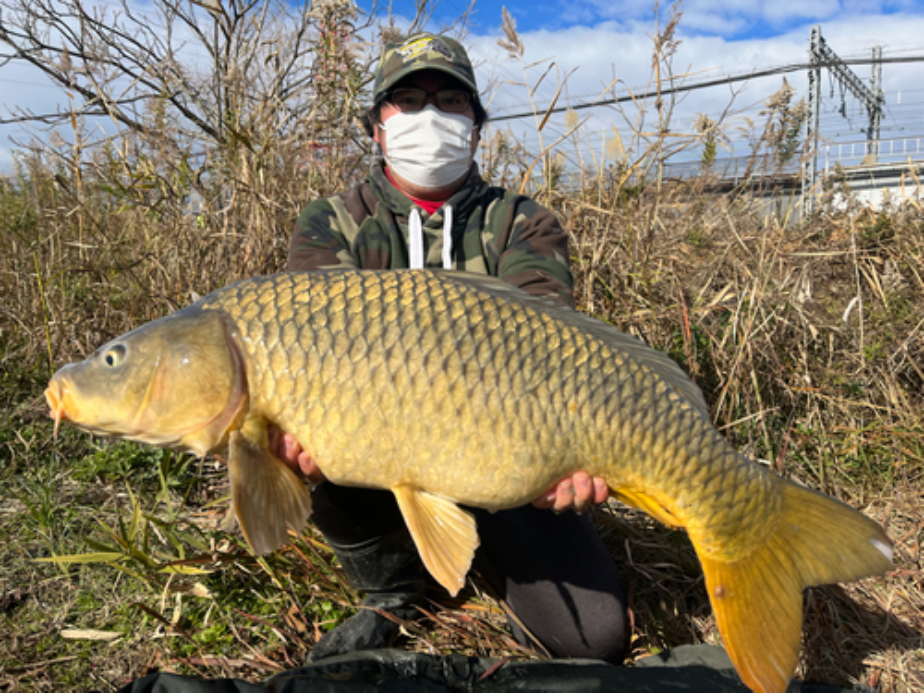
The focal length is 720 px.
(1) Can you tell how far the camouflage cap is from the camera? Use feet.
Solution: 3.9ft
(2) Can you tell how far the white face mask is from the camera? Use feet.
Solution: 4.0ft
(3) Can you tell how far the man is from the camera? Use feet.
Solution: 4.1ft
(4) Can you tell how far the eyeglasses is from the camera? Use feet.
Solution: 4.1ft
